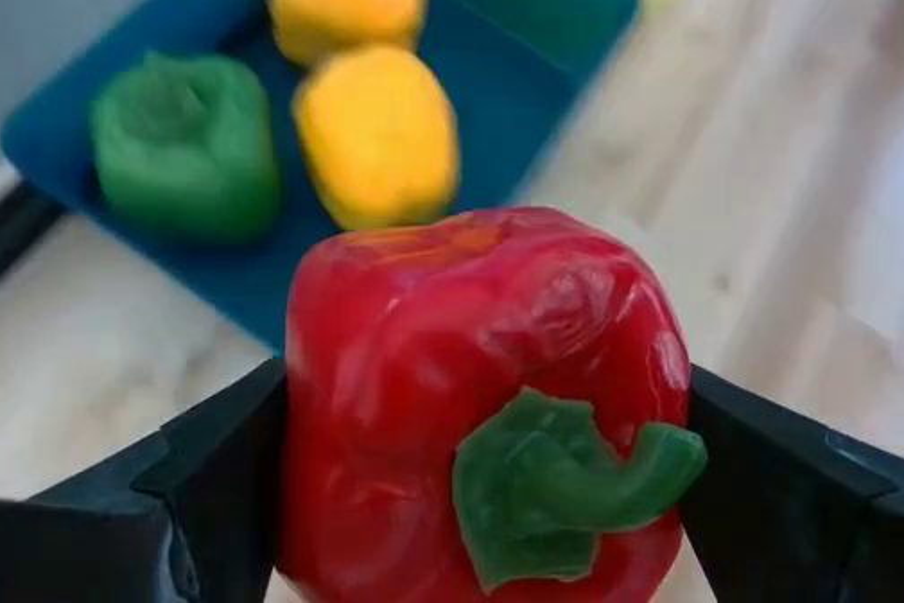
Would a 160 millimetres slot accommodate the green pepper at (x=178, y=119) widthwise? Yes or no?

yes

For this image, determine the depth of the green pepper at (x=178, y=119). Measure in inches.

~8.9 inches

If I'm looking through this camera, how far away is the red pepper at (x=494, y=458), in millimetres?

~79 millimetres

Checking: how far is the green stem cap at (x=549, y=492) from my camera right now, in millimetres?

~79 millimetres

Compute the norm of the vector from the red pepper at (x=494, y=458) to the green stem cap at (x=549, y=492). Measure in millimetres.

~9 millimetres

